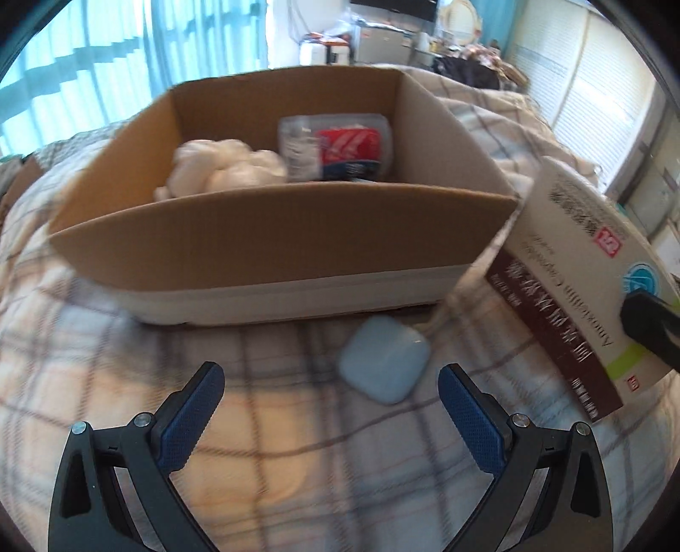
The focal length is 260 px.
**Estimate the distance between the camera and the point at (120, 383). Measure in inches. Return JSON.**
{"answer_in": 4.3}

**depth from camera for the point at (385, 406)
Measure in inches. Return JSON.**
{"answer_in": 5.6}

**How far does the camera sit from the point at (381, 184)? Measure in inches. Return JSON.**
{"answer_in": 2.9}

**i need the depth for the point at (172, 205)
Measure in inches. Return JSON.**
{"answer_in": 2.7}

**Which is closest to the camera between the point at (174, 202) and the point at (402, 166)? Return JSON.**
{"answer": "point at (174, 202)"}

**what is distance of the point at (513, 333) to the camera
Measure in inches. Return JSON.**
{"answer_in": 4.8}

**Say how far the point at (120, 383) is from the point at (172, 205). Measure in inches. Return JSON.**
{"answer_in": 4.5}

